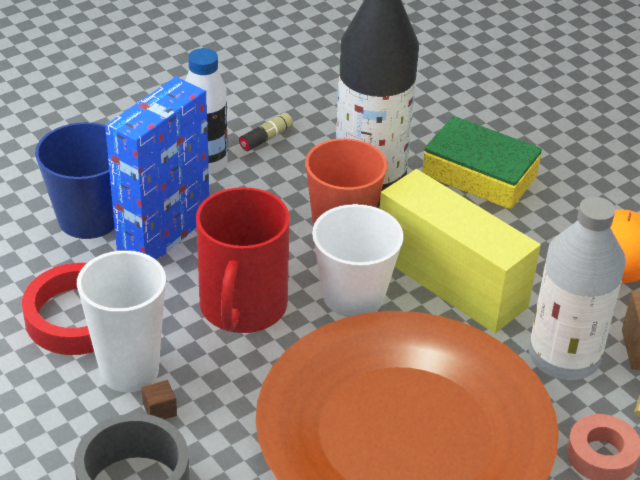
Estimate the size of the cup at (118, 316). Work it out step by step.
Actual size: about 12.6 cm
Edges: (113, 389), (123, 251)
Size in the image = sqrt((123 - 113)^2 + (389 - 251)^2) = 138 px
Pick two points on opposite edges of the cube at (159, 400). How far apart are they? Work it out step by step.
Actual size: about 2.8 cm
Edges: (143, 405), (174, 397)
Size in the image = sqrt((174 - 143)^2 + (405 - 397)^2) = 32 px
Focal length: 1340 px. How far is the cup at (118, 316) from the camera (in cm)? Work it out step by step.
Distance = focal length * actual size / size in the image = 1340 * 12.6 / 138 = 122.3 cm
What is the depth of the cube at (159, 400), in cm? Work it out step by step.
Distance = focal length * actual size / size in the image = 1340 * 2.8 / 32 = 117.2 cm
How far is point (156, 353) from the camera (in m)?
1.187
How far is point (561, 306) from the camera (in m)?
1.176
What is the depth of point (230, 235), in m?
1.285
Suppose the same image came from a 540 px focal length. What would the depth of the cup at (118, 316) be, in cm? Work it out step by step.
Distance = focal length * actual size / size in the image = 540 * 12.6 / 138 = 49.3 cm
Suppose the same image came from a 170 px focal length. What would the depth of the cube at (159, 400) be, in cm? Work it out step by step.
Distance = focal length * actual size / size in the image = 170 * 2.8 / 32 = 14.9 cm
